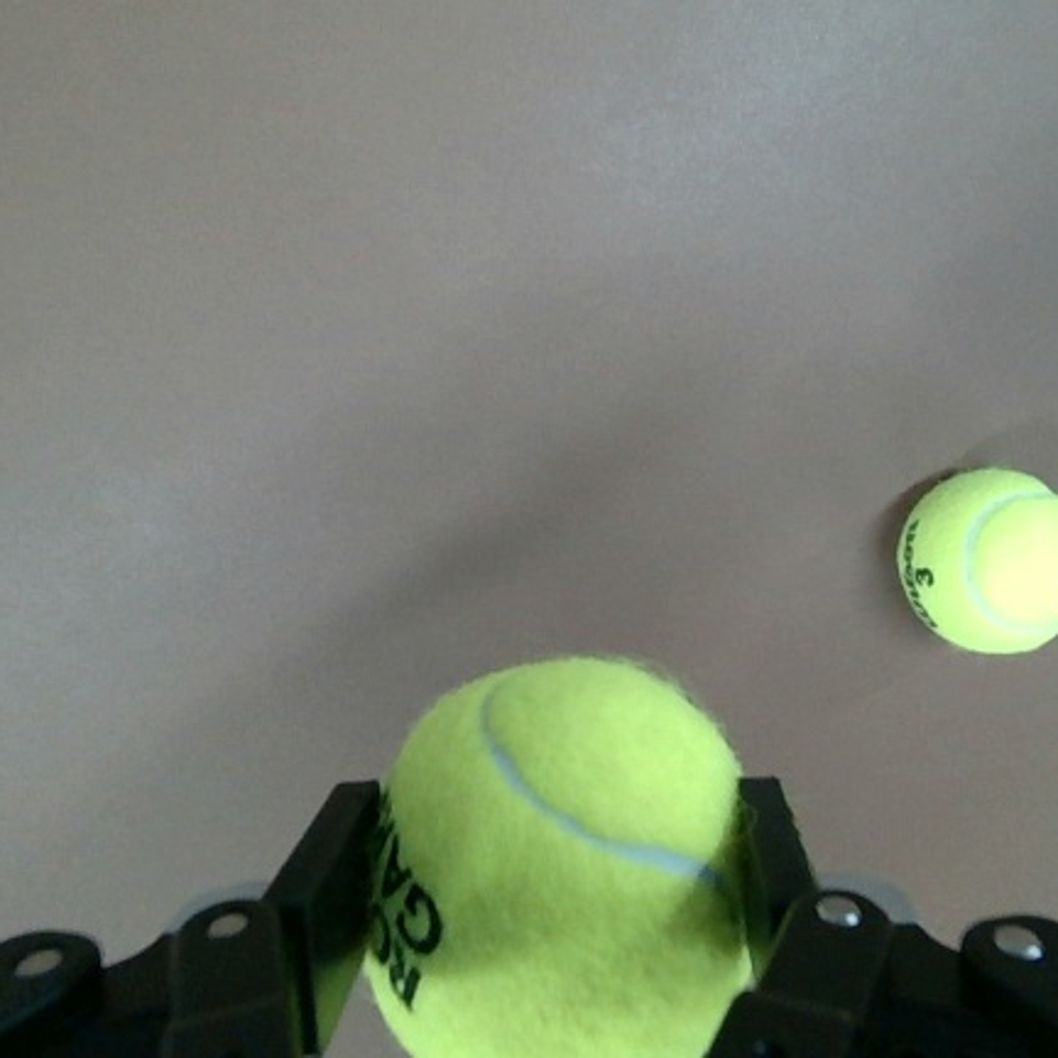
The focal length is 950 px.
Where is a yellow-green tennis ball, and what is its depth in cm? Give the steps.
Pixel: (566, 853)
Edges: (378, 857), (735, 857)
Span in pixels = 735 - 378 = 357 px
Real span ≈ 5.4 cm
Depth = focal length * real span / span in pixels = 950 * 5.4 / 357 = 14.4 cm
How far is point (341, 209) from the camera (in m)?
0.363
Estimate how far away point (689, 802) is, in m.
0.143
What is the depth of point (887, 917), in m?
0.113
